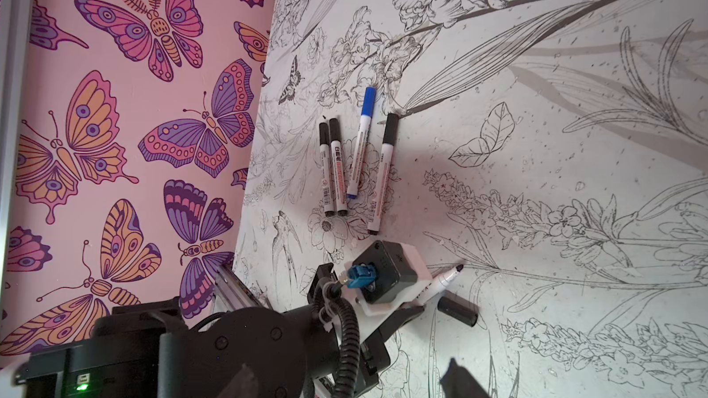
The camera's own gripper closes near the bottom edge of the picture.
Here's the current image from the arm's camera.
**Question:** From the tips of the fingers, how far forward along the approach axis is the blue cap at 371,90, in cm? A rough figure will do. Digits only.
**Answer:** 35

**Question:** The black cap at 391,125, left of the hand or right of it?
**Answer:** right

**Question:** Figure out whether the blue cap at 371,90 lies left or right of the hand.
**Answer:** right

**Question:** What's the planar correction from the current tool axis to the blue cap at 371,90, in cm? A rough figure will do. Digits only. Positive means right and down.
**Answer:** 3, -5

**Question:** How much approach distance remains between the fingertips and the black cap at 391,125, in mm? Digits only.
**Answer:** 298

